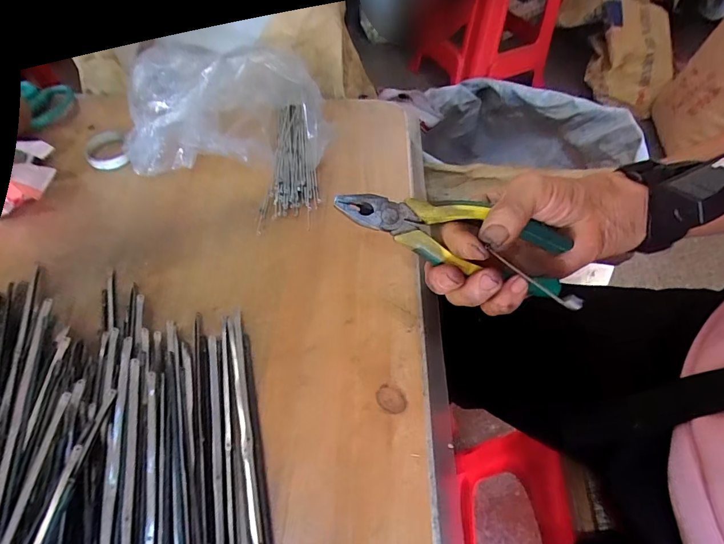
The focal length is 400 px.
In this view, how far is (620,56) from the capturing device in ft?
4.838

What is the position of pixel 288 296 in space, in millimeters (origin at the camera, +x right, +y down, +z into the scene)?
(-56, 19, 308)

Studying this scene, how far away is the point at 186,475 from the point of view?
0.230 metres

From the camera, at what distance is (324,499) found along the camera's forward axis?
23.0 cm

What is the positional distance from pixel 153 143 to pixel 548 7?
1.572 metres

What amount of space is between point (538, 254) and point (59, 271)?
36.5 cm

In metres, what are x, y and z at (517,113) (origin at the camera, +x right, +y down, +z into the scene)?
(0.261, -0.267, 0.677)

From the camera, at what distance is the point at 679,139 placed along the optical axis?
46.74 inches

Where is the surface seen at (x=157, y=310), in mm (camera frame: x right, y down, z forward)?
(-151, 28, 299)

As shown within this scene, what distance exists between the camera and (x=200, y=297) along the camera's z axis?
0.305m

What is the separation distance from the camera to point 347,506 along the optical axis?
22.8 centimetres

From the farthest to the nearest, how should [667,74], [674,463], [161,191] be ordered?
[667,74]
[161,191]
[674,463]

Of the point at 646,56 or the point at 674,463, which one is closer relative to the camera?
the point at 674,463

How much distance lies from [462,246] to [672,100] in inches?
59.69

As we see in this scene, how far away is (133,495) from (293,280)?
0.166 metres

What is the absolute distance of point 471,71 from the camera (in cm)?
159.4

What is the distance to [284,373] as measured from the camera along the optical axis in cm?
27.3

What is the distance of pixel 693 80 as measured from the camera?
1190mm

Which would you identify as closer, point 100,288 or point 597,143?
point 100,288

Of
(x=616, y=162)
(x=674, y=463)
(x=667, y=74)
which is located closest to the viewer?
(x=674, y=463)

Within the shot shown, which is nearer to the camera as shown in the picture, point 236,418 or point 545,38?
point 236,418

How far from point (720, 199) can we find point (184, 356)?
358 mm

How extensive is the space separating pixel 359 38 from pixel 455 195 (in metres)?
1.509
